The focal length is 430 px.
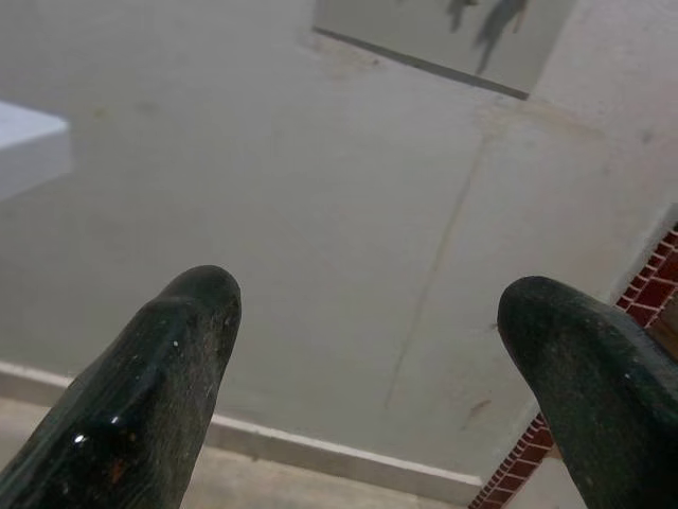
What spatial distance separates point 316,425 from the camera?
891 millimetres

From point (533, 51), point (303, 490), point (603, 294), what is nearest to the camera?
point (533, 51)

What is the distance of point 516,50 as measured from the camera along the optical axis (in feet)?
1.783

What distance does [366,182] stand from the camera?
2.112ft

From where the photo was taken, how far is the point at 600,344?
69 mm

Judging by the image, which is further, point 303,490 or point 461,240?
point 303,490

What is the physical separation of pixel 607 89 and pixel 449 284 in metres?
0.355

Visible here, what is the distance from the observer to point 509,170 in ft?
2.034

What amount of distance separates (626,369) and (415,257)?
2.102 feet

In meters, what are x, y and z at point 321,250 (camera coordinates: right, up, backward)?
(-0.036, 0.006, -0.704)

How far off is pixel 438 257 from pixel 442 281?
4.8 cm

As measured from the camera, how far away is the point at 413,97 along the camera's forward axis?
57.9cm

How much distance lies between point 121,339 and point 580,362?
76 mm

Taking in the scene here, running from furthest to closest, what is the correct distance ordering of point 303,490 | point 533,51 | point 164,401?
point 303,490 → point 533,51 → point 164,401

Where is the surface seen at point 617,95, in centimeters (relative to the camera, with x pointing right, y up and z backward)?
(36.3, 21.0, -56.5)

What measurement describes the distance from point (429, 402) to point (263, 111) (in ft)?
2.026

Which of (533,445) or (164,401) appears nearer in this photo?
(164,401)

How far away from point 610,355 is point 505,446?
942 mm

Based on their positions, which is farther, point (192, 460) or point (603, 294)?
point (603, 294)

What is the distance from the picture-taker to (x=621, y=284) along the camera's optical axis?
2.251ft

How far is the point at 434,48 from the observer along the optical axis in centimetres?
54.8

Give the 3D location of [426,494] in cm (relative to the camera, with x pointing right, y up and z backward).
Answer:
(18.3, -53.2, -94.3)

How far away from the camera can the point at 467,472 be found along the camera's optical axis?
0.927 metres
